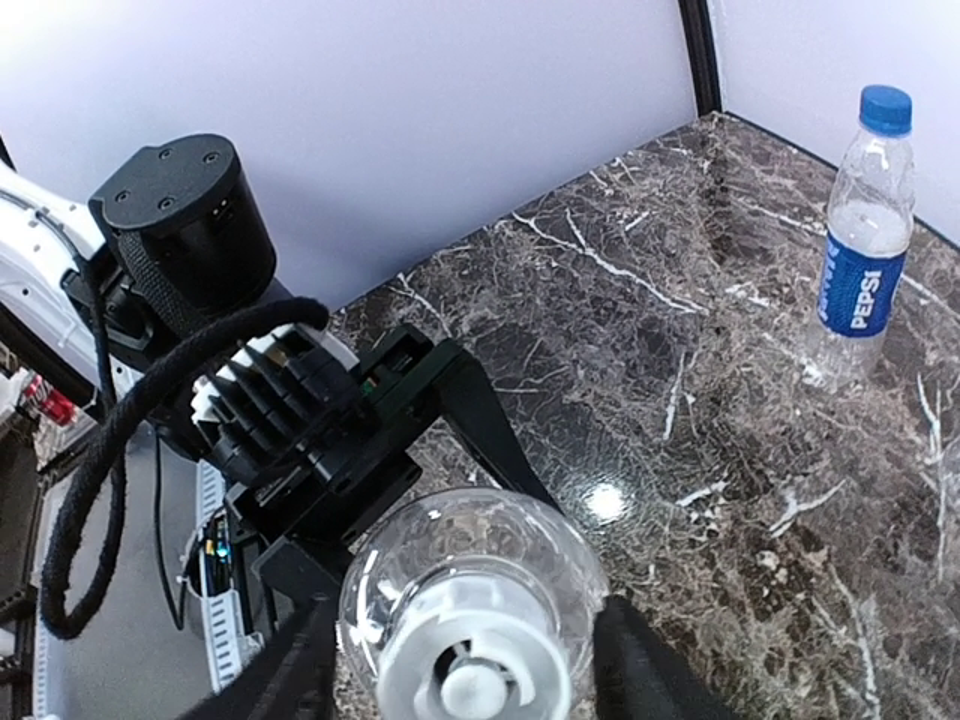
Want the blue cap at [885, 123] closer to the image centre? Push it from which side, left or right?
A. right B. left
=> A.
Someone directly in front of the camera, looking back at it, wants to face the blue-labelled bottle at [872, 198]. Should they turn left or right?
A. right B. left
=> B.
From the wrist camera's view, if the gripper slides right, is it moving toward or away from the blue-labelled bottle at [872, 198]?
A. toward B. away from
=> A.
